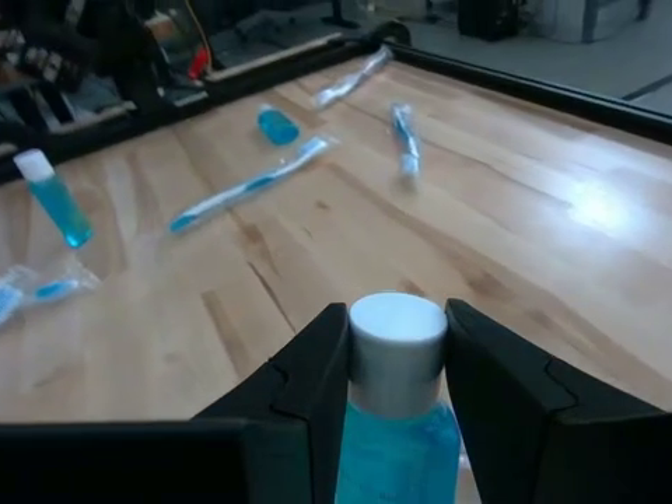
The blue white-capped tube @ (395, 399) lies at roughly 10.1cm from the camera.
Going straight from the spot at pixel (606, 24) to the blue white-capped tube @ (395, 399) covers 372.3cm.
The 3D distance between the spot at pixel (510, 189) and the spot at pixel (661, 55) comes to 302.0cm.
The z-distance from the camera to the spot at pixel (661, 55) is 255.9cm.
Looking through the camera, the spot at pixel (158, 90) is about 66.7cm away.
